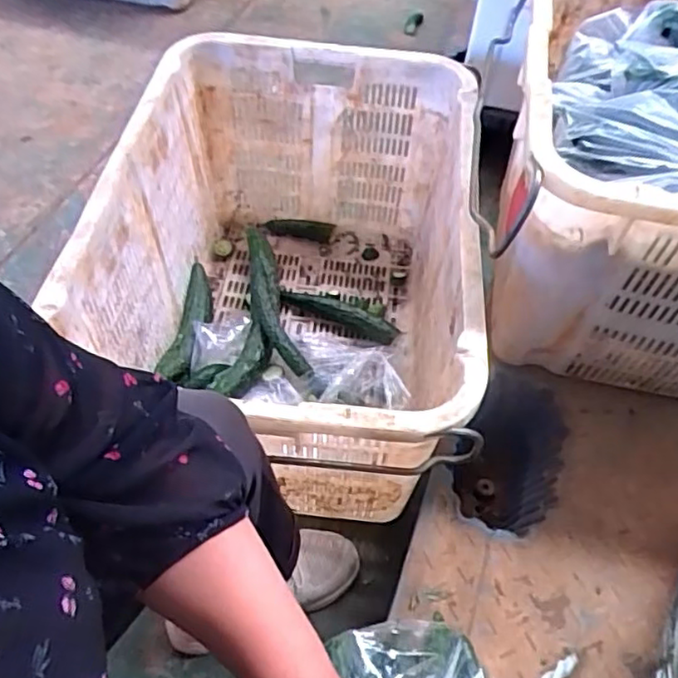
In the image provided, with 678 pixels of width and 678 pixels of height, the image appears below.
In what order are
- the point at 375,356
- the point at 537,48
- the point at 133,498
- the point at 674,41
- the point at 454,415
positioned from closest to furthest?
the point at 133,498, the point at 454,415, the point at 537,48, the point at 674,41, the point at 375,356

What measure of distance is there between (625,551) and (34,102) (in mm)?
1416

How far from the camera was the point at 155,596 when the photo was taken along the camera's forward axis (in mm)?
388

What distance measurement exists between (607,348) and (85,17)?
1514mm

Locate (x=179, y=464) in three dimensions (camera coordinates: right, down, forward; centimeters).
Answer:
(-9.8, 7.7, 39.3)

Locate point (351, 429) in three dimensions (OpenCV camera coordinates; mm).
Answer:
(12, 86, 604)

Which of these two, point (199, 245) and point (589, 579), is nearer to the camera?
point (589, 579)

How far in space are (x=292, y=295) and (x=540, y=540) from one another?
1.868ft

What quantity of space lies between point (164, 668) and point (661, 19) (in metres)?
1.01

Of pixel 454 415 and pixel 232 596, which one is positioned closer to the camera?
pixel 232 596

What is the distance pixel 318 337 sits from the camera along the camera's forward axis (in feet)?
3.40

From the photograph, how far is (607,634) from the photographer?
70.0 cm

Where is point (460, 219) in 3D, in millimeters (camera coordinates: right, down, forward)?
(150, -147, 789)

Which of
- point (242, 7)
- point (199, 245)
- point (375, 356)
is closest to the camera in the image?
point (375, 356)

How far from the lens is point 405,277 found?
3.868 ft

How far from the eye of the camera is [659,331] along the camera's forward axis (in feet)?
2.48

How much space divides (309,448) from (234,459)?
0.26 metres

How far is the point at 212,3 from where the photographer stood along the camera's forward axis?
161.2 centimetres

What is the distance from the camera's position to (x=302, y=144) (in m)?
1.10

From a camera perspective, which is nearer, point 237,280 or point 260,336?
point 260,336

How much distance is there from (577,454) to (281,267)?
60.4cm

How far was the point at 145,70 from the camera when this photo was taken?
1481 millimetres

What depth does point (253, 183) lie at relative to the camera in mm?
1190
